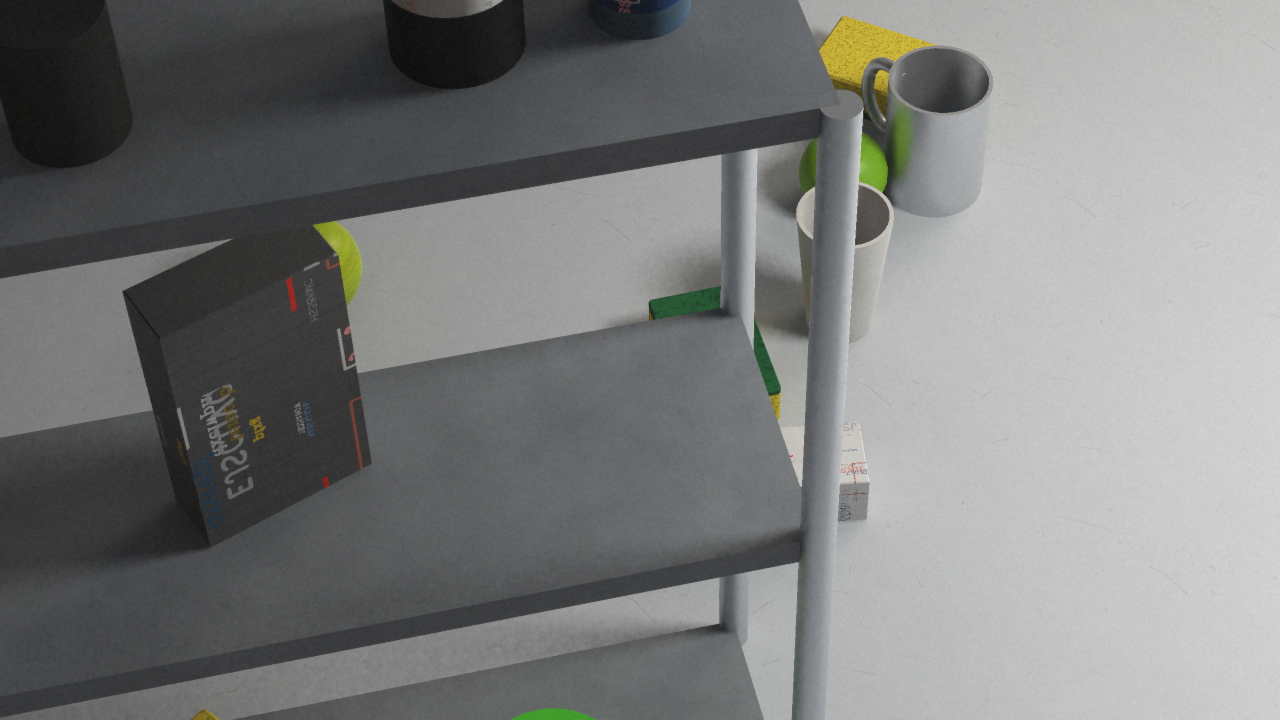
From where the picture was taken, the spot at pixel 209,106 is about 1.07 m away.
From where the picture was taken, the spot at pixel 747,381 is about 1.36 m away.
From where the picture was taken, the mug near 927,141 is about 1.83 m away.
